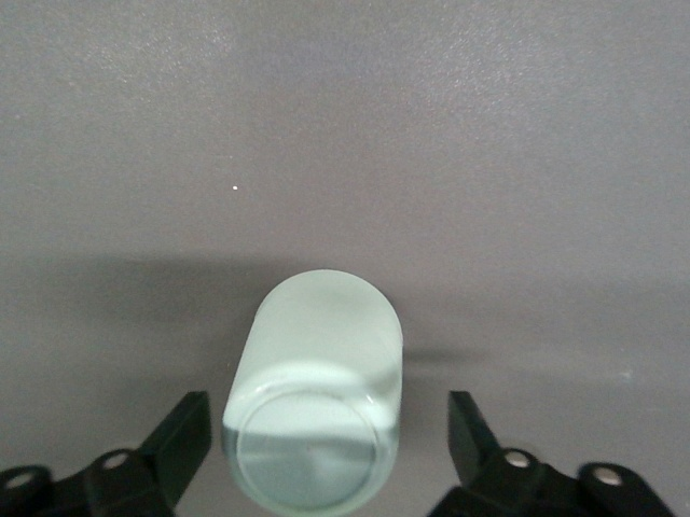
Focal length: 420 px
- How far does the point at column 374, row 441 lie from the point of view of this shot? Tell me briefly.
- About 122 millimeters.
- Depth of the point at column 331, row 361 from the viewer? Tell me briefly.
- 123 millimeters or so.
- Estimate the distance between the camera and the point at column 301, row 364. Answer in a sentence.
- The depth is 122 millimeters.
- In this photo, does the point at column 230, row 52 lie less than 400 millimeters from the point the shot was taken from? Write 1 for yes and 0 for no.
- 1
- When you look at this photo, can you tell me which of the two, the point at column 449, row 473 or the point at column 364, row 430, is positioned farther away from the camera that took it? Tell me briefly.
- The point at column 449, row 473, I'd say.
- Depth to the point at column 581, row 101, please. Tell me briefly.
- 186 millimeters, roughly.
